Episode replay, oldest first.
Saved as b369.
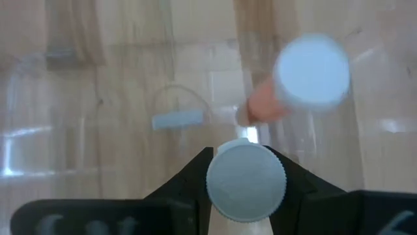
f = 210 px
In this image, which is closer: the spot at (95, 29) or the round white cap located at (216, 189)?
round white cap located at (216, 189)
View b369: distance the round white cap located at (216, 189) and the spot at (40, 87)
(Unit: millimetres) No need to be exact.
145
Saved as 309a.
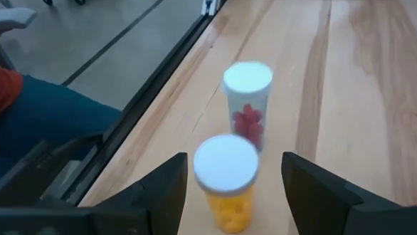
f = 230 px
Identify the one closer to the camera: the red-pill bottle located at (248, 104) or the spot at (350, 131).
red-pill bottle located at (248, 104)
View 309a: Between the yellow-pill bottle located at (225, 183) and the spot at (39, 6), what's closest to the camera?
yellow-pill bottle located at (225, 183)
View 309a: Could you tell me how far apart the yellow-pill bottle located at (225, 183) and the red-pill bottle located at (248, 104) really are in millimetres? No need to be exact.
50
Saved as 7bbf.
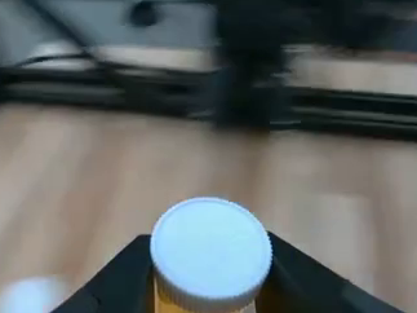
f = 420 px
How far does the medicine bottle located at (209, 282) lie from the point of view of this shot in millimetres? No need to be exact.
86
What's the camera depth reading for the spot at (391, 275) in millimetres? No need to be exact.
423
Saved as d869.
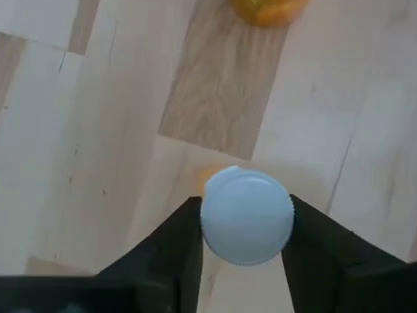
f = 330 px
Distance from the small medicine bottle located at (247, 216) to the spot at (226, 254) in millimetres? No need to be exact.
12
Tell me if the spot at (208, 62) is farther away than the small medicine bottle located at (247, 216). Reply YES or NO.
YES
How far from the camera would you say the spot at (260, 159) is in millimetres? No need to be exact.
158
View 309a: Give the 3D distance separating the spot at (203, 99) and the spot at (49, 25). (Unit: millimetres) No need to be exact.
3063
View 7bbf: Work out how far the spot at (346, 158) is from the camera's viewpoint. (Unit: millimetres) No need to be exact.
545
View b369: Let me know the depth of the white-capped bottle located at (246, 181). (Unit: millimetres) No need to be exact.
68
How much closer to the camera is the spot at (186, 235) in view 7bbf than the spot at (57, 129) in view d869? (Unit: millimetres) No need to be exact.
60
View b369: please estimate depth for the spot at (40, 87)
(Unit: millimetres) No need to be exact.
142
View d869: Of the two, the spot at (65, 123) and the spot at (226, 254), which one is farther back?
spot at (65, 123)
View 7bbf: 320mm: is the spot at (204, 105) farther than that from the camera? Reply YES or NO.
YES
